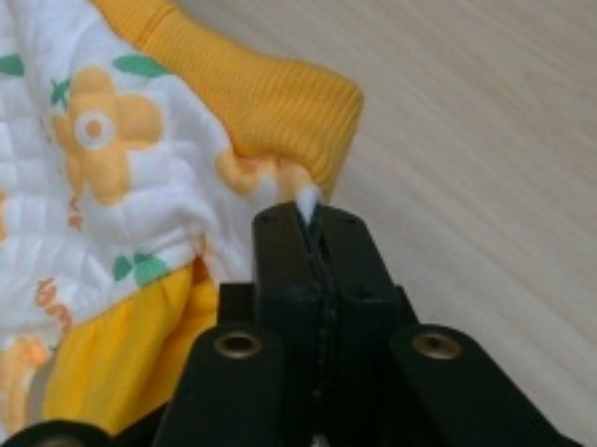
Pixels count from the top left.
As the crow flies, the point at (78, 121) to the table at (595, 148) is 17.5 centimeters.
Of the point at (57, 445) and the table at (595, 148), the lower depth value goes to the point at (57, 445).
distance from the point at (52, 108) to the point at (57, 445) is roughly 7.3 centimeters
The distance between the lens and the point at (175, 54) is 10.8 centimeters.
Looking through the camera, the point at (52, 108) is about 10.9 centimeters away.
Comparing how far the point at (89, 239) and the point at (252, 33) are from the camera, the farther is the point at (252, 33).
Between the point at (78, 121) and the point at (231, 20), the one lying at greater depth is the point at (231, 20).
